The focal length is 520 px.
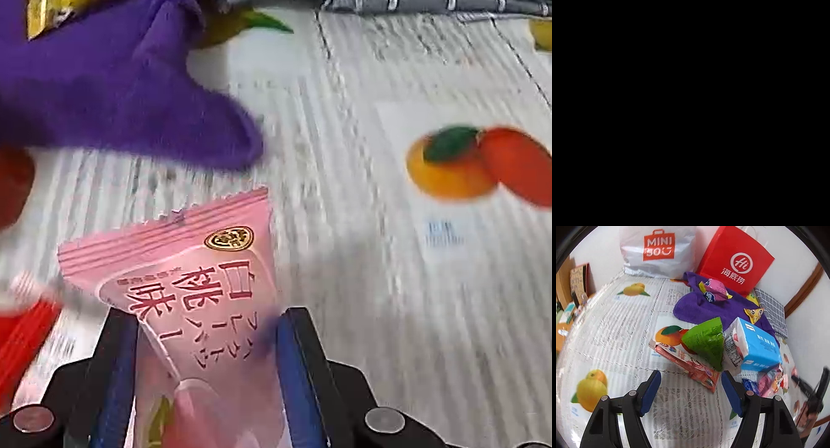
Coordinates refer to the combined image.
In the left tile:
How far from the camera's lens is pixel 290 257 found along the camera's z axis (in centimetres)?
19.0

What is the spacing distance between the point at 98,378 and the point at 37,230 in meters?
0.128

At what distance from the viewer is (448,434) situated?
0.151 meters

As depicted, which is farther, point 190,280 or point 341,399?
point 190,280

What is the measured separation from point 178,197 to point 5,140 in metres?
0.092

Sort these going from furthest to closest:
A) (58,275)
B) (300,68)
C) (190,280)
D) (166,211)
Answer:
(300,68), (166,211), (58,275), (190,280)

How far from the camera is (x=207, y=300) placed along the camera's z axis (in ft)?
0.382

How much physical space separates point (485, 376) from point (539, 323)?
0.107 ft

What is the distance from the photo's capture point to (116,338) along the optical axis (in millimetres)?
101

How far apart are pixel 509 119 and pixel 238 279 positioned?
191 mm

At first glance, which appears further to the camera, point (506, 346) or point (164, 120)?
point (164, 120)

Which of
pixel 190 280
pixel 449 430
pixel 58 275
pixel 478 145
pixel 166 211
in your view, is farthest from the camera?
pixel 478 145

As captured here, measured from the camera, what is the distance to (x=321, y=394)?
0.085 m

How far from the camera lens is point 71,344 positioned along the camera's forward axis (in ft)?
0.479

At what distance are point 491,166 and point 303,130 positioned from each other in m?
0.088

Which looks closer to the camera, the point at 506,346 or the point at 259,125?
the point at 506,346

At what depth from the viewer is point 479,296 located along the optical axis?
18.2cm

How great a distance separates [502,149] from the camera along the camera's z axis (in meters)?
0.230

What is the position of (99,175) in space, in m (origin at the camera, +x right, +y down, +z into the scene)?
(-0.075, -0.020, 0.211)

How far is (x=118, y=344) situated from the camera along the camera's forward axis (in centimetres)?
9.9

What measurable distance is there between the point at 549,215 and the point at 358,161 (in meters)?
0.089

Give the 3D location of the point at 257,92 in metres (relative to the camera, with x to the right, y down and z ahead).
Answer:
(-0.008, -0.064, 0.247)

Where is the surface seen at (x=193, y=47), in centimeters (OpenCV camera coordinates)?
(-4.3, -9.5, 26.7)
